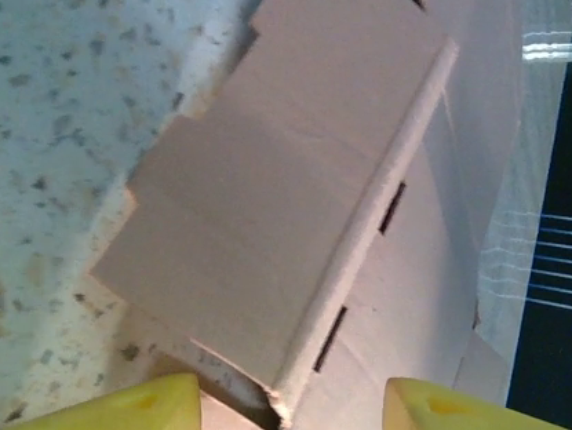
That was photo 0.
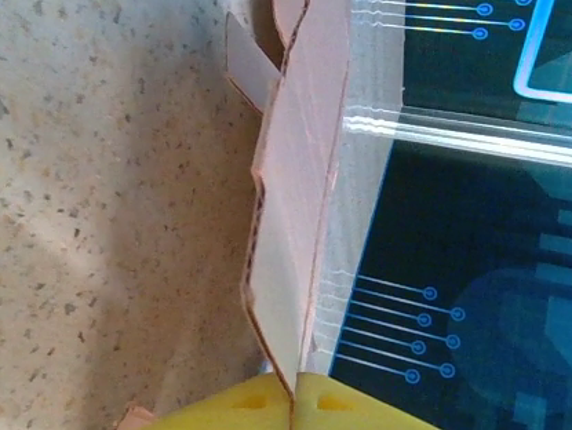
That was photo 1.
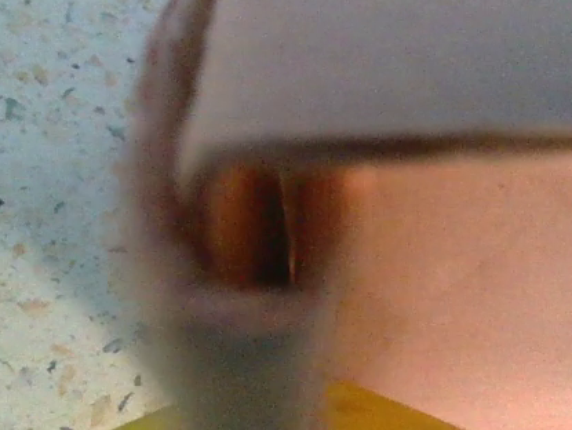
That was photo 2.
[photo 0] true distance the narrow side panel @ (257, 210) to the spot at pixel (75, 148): 3.5 centimeters
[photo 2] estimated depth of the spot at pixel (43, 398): 8.9 centimeters
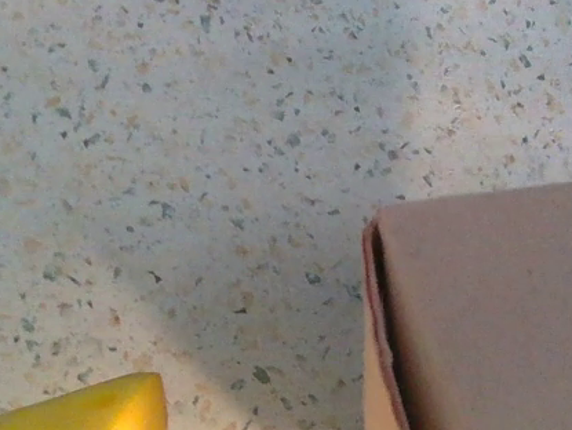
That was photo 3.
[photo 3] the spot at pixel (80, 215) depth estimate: 11.7 centimeters
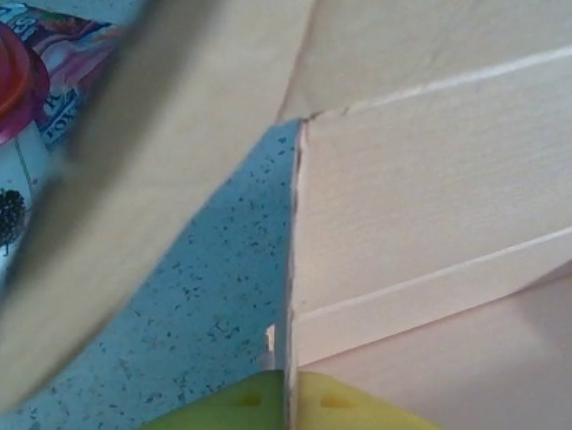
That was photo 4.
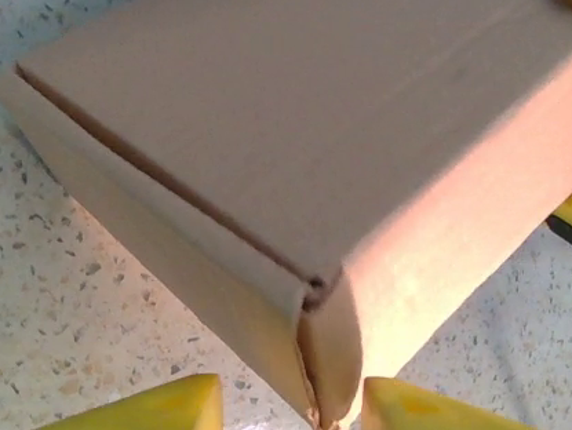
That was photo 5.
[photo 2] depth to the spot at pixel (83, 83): 9.3 centimeters
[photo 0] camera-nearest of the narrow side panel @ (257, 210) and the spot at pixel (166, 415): The spot at pixel (166, 415)
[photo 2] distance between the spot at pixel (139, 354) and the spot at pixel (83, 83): 4.9 centimeters
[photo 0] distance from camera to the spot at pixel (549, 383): 61.5 centimeters
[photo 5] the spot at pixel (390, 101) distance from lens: 10.0 centimeters
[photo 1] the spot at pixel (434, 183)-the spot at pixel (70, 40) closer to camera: The spot at pixel (70, 40)
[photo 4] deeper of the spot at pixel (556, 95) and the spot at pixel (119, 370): The spot at pixel (119, 370)
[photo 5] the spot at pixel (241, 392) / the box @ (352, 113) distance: 11.1 centimeters
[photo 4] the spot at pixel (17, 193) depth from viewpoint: 18.3 centimeters
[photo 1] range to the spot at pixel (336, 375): 68.2 centimeters
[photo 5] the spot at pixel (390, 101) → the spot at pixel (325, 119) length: 1.3 centimeters
